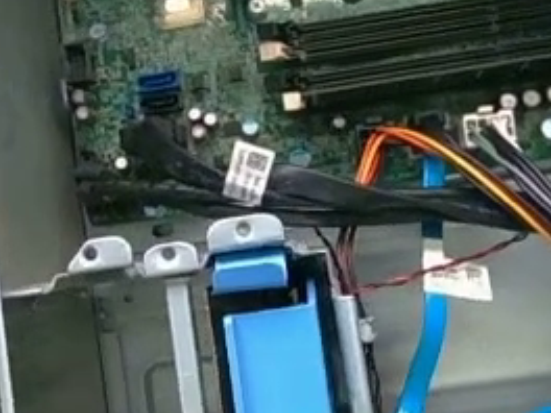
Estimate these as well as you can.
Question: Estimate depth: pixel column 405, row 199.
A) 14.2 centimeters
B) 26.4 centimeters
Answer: B) 26.4 centimeters

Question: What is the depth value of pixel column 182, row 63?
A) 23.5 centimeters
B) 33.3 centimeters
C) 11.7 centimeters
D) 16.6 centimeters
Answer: B) 33.3 centimeters

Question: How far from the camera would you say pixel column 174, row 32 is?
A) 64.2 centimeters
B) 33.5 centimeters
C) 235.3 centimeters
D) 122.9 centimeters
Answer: B) 33.5 centimeters

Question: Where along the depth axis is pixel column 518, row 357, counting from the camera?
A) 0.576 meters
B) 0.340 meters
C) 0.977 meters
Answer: B) 0.340 meters

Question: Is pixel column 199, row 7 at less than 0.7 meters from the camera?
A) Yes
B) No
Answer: A) Yes

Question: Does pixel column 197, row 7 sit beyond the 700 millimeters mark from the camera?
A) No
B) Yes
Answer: A) No

